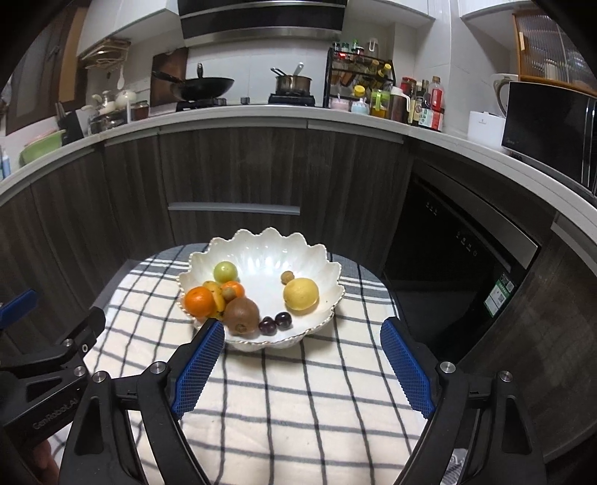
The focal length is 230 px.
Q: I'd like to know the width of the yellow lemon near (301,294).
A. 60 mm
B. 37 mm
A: A.
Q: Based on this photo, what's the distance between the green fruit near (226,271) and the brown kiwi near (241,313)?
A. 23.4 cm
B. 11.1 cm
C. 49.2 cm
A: B.
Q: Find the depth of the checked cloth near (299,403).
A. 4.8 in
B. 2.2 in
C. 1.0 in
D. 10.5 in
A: D.
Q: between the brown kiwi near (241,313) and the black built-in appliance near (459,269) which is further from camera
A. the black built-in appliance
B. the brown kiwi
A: A.
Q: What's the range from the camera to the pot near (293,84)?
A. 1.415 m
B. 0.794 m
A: B.
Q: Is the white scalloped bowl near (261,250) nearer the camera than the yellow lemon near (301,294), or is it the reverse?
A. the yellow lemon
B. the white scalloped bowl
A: A.
